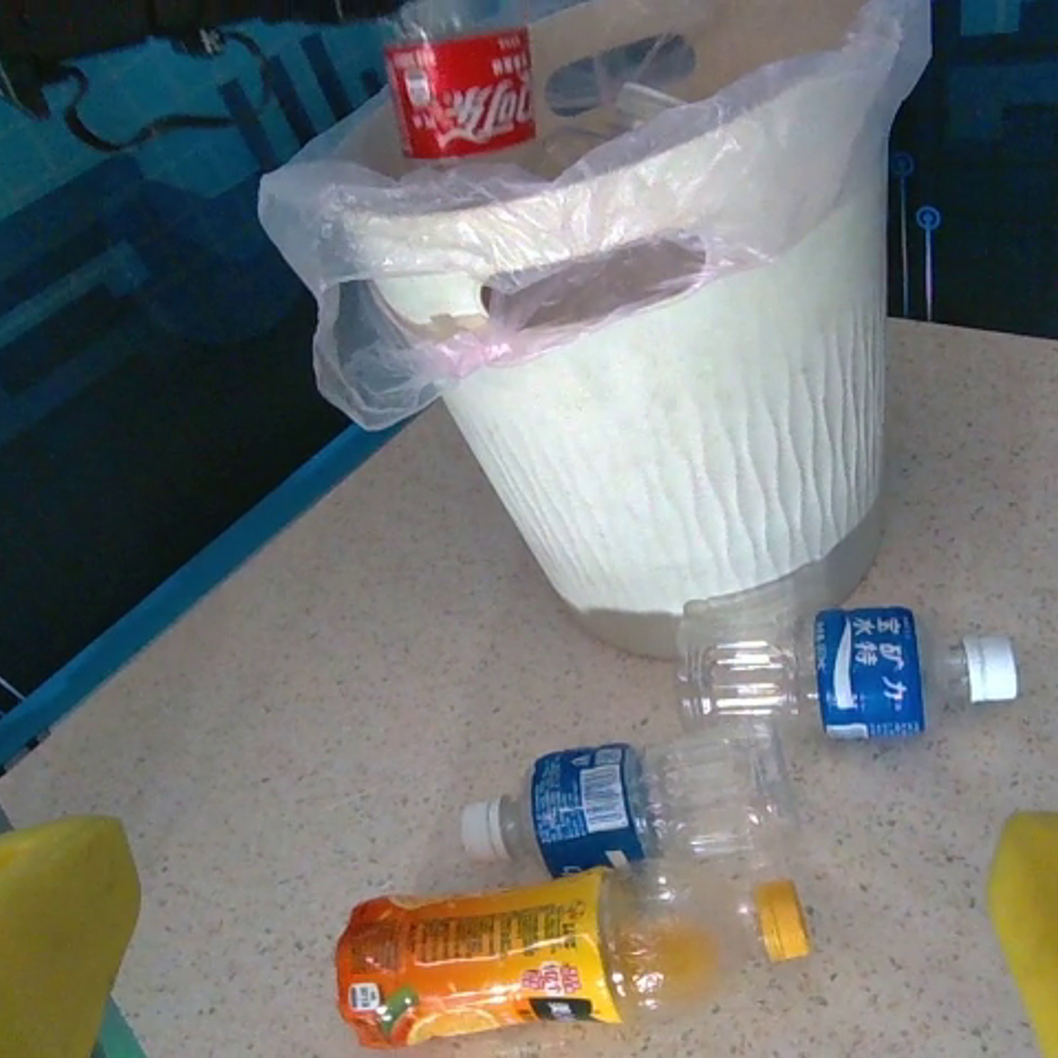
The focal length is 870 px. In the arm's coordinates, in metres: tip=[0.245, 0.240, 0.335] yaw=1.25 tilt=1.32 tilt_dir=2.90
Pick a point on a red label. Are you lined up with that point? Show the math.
Red label: pixel (459, 89)
Spot straight below the gripper: below the picture
Offset right in the picture ~ -0.034 m
Offset up in the picture ~ 0.319 m
Picture right, in the arm's axes = (cos(yaw), sin(yaw)) = (cos(1.25), sin(1.25)) = (0.315, 0.949)
Picture up, in the arm's axes = (-sin(yaw), cos(yaw)) = (-0.949, 0.315)
Move = offset right * picture right + offset up * picture up = -0.034 * (0.315, 0.949) + 0.319 * (-0.949, 0.315) = (-0.313, 0.068) m
Goal = tip + move = (0.245, 0.240) + (-0.313, 0.068) = (-0.068, 0.308) m
Distance to move = sqrt((-0.313)**2 + 0.068**2) = 0.320 m
Lined up (within 0.02 m)? 0.320 >= 0.02, so no
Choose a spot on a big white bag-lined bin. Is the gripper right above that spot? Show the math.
Big white bag-lined bin: pixel (719, 419)
Spot straight below the gripper: below the picture
Offset right in the picture ~ 0.033 m
Offset up in the picture ~ 0.271 m
Picture right, in the arm's axes = (cos(yaw), sin(yaw)) = (cos(1.25), sin(1.25)) = (0.315, 0.949)
Picture up, in the arm's axes = (-sin(yaw), cos(yaw)) = (-0.949, 0.315)
Move = offset right * picture right + offset up * picture up = 0.033 * (0.315, 0.949) + 0.271 * (-0.949, 0.315) = (-0.247, 0.117) m
Goal = tip + move = (0.245, 0.240) + (-0.247, 0.117) = (-0.002, 0.357) m
Distance to move = sqrt((-0.247)**2 + 0.117**2) = 0.273 m
Lined up (within 0.02 m)? 0.273 >= 0.02, so no
